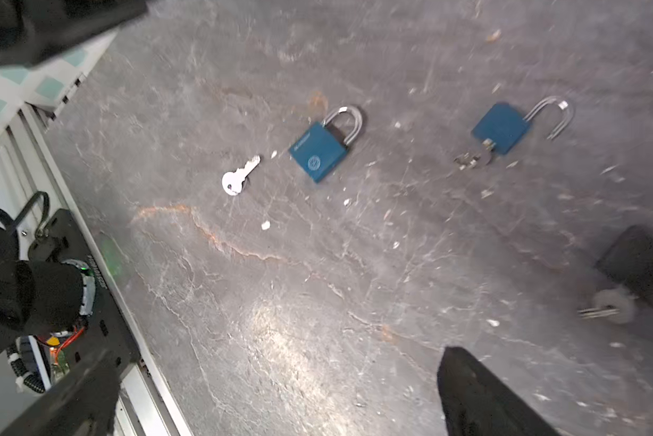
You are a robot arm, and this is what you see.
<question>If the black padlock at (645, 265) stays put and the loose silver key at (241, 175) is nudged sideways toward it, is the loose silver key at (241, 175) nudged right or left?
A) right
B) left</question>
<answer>A</answer>
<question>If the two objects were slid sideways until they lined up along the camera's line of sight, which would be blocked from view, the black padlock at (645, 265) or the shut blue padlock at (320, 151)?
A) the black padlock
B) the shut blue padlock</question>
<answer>B</answer>
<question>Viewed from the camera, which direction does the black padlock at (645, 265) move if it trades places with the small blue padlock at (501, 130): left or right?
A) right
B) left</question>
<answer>B</answer>
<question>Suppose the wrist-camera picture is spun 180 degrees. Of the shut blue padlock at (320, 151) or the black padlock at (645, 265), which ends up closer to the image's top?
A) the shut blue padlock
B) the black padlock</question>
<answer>B</answer>
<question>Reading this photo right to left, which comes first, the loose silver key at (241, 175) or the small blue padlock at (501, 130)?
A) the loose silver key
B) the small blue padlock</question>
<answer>B</answer>
